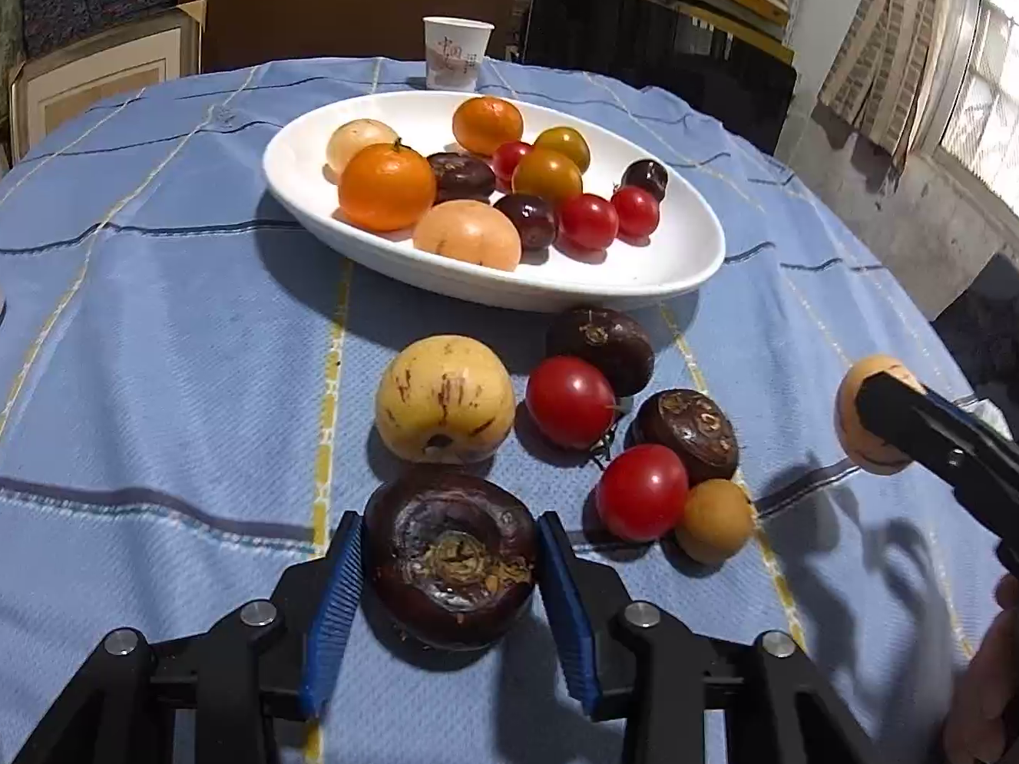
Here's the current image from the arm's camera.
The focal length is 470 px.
### Any idea how wide the dark purple fruit at 448,541 is? Answer in cm.
3.9

### Quick one: depth of the white plate? Answer in cm.
22.3

### In terms of depth, which comes first from the camera: the paper cup or the dark round fruit at 602,337?
dark round fruit

